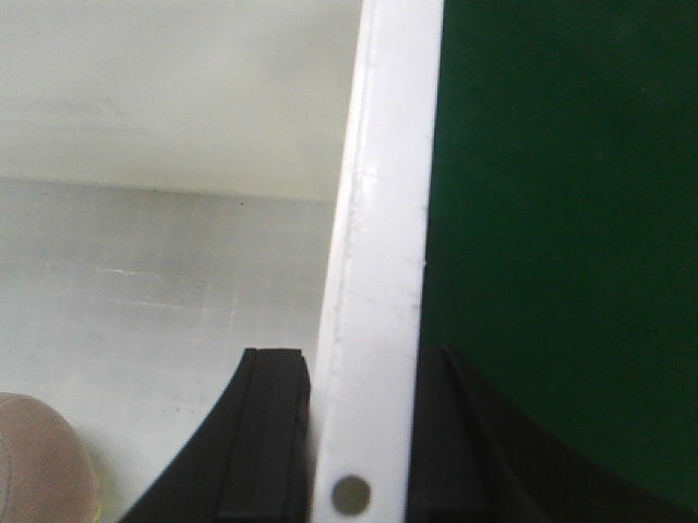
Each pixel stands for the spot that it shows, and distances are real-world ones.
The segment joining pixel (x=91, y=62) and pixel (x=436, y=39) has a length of 6.5 inches.
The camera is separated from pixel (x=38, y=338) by 13.0 inches.
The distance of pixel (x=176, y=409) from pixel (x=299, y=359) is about 9.1 inches.
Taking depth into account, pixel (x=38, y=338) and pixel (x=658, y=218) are 15.9 inches apart.
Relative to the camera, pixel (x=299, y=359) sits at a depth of 4.2 inches.
